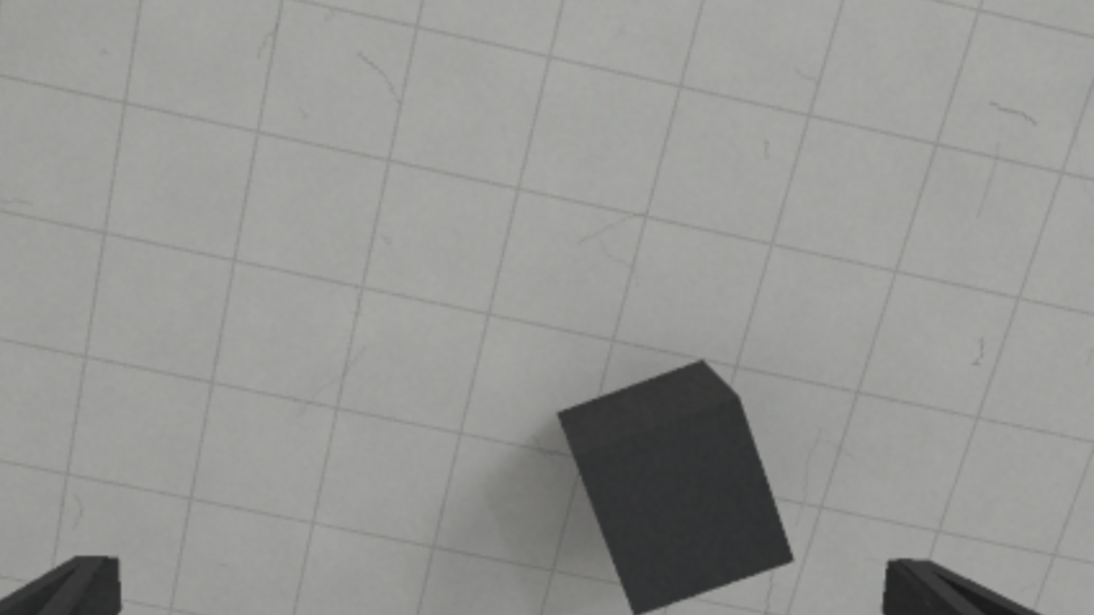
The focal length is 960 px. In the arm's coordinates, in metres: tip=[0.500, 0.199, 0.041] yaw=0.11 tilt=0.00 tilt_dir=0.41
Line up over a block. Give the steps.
Block: at (675, 487)
Going straight down, the gripper lands at: (473, 383)
Gap right in the picture ~ 0.038 m
Gap up in the picture ~ -0.013 m
Picture right, in the arm's axes = (cos(yaw), sin(yaw)) = (cos(0.11), sin(0.11)) = (0.994, 0.110)
Picture up, in the arm's axes = (-sin(yaw), cos(yaw)) = (-0.110, 0.994)
Move = gap right * picture right + gap up * picture up = 0.038 * (0.994, 0.110) + (-0.013) * (-0.110, 0.994) = (0.039, -0.009) m
Goal = tip + move = (0.500, 0.199) + (0.039, -0.009) = (0.539, 0.190) m
Distance to move = sqrt(0.039**2 + (-0.009)**2) = 0.040 m
Lined up before moving (within 0.02 m)? 0.040 >= 0.02, so no
